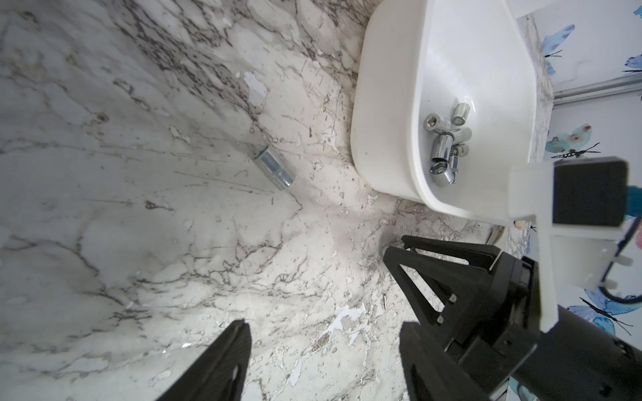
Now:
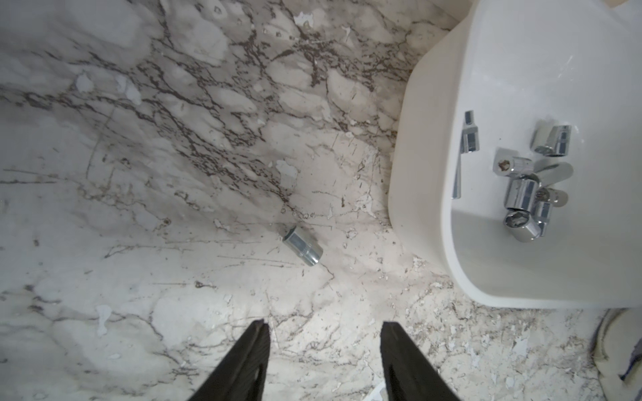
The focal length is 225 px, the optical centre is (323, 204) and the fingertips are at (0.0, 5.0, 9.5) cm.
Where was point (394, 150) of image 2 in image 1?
[355, 90]
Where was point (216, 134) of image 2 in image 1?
[171, 19]
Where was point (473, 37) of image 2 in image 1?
out of view
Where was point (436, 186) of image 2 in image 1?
[405, 108]
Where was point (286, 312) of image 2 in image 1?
[255, 242]
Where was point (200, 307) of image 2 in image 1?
[152, 234]
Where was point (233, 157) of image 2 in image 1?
[194, 55]
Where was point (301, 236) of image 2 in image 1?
[274, 156]
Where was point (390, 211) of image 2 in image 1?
[351, 146]
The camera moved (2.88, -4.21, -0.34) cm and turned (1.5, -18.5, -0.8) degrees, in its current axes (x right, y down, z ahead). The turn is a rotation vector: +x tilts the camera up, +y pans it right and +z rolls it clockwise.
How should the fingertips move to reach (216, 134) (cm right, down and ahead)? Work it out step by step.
Match in image 1: (171, 19)
Lens distortion: small
With the camera's turn undone = (171, 19) rotated by (-1.5, 18.5, 0.8) degrees = (264, 52)
Parallax in y = 52 − 134 = -82 px
Pixels from centre = 52 − 204 = -152 px
Depth = (focal length × move down − pixels from centre × move ahead) ÷ parallax = (225 × (-4.21) − (-152) × (-0.34)) ÷ (-82) = (-947.25 − 51.68) ÷ (-82) = -998.93 ÷ (-82) = 12.2 cm
Right of the camera ≈ -5.8 cm
Down from the camera ≈ -3.6 cm
From the fingertips = (right, down, depth) − fingertips = (-5.8, -3.6, 12.2) − (0.0, 5.0, 9.5) = (-5.8, -8.6, 2.7) cm
Would closing now pinch that exact spot? no
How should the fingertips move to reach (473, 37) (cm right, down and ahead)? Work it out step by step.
Match in image 1: out of view, so can't triangulate
Depth by eye ≈ 10.0 cm
Right of the camera ≈ 6.6 cm
Down from the camera ≈ -6.9 cm
From the fingertips = (right, down, depth) − fingertips = (6.6, -6.9, 10.0) − (0.0, 5.0, 9.5) = (6.6, -11.9, 0.5) cm
Would closing now pinch that exact spot? no
